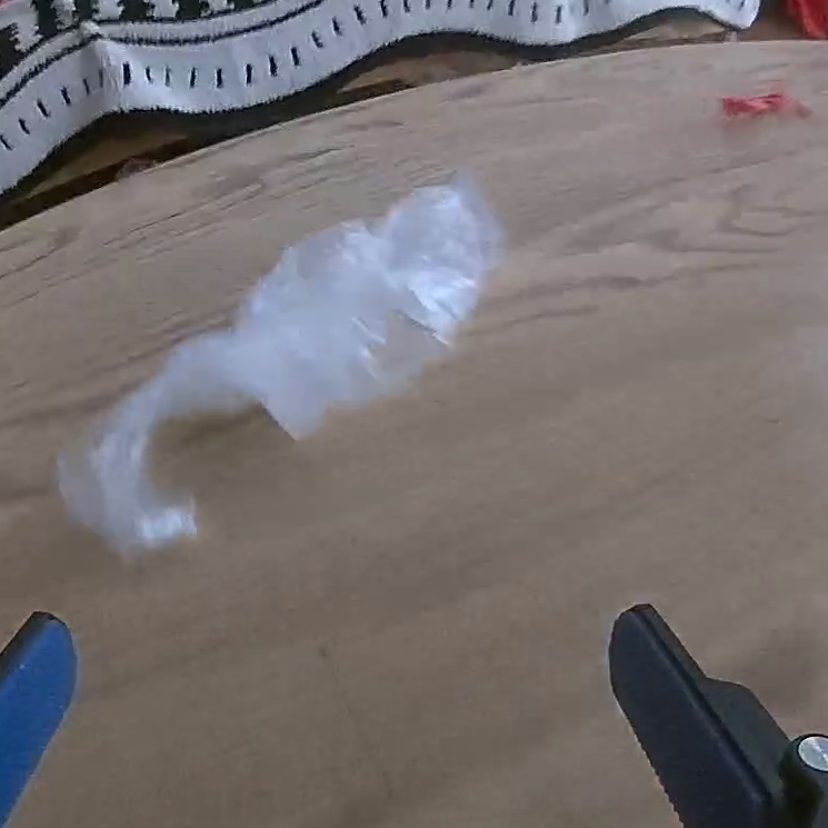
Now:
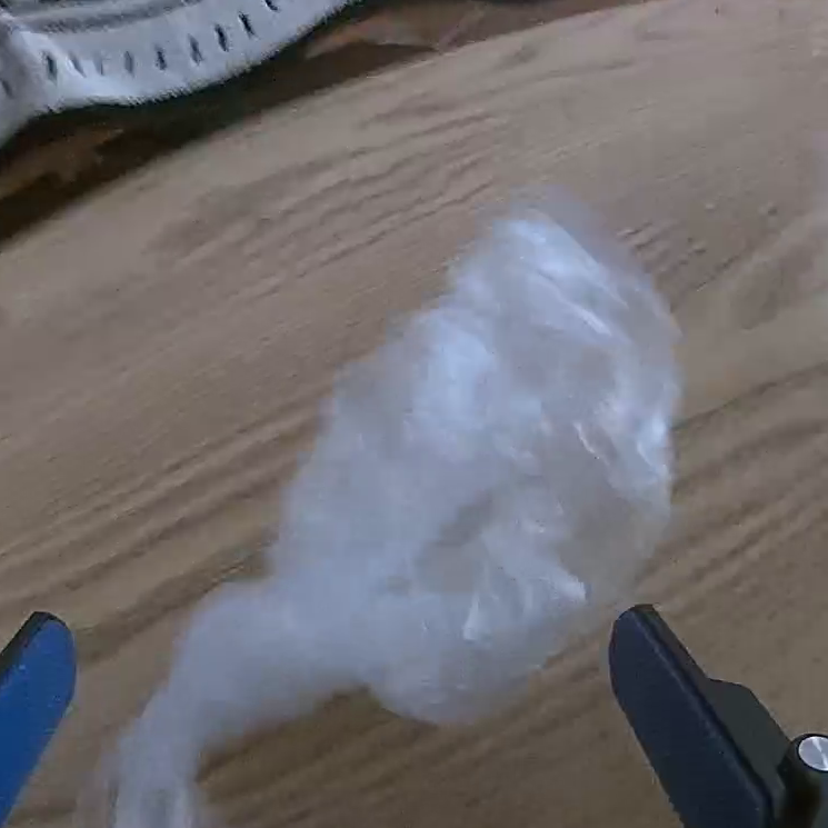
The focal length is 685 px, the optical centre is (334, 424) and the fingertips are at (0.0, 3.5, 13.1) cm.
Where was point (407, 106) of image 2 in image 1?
[377, 119]
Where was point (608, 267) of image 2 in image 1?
[509, 248]
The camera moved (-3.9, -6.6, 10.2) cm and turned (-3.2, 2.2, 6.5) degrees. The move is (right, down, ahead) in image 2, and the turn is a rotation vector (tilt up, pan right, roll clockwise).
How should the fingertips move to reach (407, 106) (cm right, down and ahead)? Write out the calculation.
In image 1: (377, 119)
Lens distortion: noticeable, but triangulation still works here
Without the rotation = (377, 119) rotated by (3.2, -2.2, -6.5) degrees = (314, 71)
Parallax in x = 314 - 407 = -93 px
Pixels from centre = 314 - 334 = -20 px
Depth = (focal length * move right - pixels from centre * move ahead) / parallax = (685 * (-3.9) - (-20) * 10.2) / (-93) = (-2671.5 - (-204)) / (-93) = -2467.5 / (-93) = 26.5 cm
Right of the camera ≈ 3.1 cm
Down from the camera ≈ -13.3 cm
From the fingertips = (right, down, depth) - fingertips = (3.1, -13.3, 26.5) - (0.0, 3.5, 13.1) = (3.1, -16.8, 13.4) cm
Is that point where the fingertips would close? no
